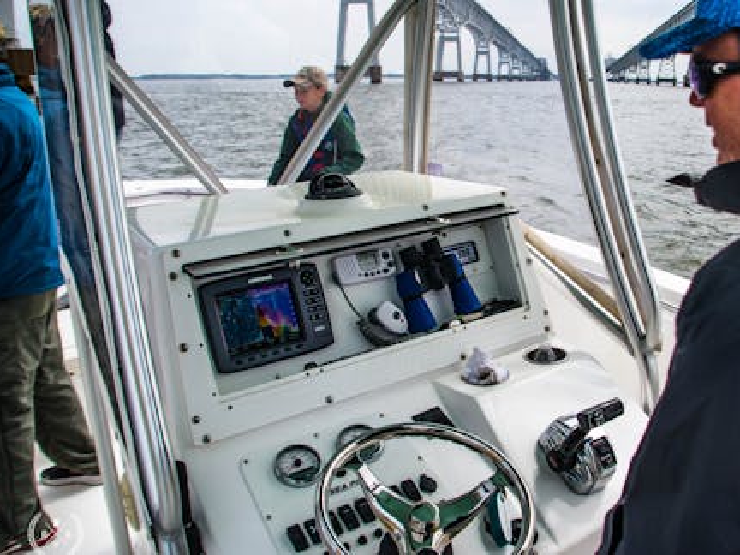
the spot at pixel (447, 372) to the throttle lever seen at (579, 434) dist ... 0.39 metres.
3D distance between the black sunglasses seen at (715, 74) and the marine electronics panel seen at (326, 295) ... 1.02 metres.
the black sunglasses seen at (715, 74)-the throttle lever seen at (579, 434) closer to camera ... The black sunglasses.
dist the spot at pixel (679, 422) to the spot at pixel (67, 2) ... 1.13 metres.
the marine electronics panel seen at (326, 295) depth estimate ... 1.97 metres.
